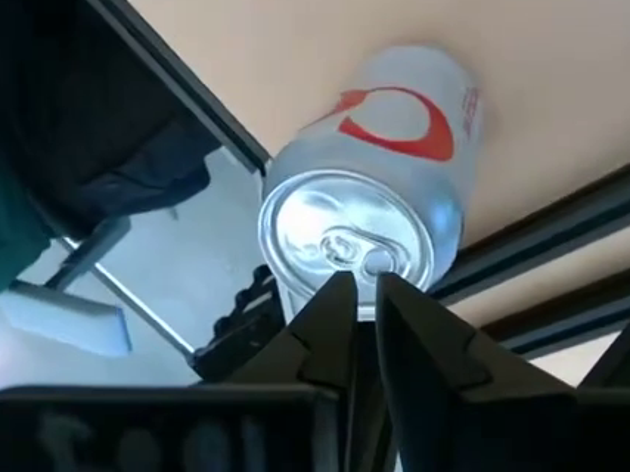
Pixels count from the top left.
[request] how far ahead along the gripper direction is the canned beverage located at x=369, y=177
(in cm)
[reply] About 1.7 centimetres along the axis.
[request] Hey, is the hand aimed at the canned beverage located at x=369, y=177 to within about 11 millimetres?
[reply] no
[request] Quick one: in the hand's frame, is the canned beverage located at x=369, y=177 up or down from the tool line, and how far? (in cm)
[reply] Move the gripper 2.2 centimetres up.
